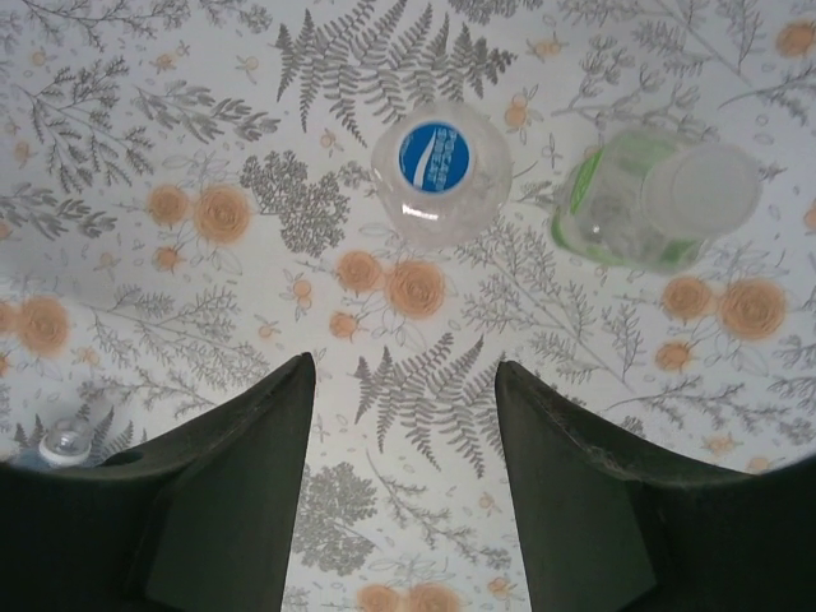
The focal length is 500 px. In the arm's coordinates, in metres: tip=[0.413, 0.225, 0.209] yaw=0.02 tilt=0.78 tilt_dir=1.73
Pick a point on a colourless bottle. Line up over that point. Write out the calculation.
Colourless bottle: pixel (434, 217)
Spot straight below the gripper: (448, 305)
Error right in the picture ≈ -0.010 m
Error up in the picture ≈ 0.058 m
Picture right, in the arm's axes = (cos(yaw), sin(yaw)) = (cos(0.02), sin(0.02)) = (1.000, 0.020)
Picture up, in the arm's axes = (-sin(yaw), cos(yaw)) = (-0.020, 1.000)
Move = error right · picture right + error up · picture up = -0.010 · (1.000, 0.020) + 0.058 · (-0.020, 1.000) = (-0.011, 0.058) m
Goal = tip + move = (0.413, 0.225) + (-0.011, 0.058) = (0.402, 0.283) m
Length of the move = √((-0.011)² + 0.058²) = 0.059 m
Lined up before moving (within 0.02 m)? 0.059 ≥ 0.02, so no
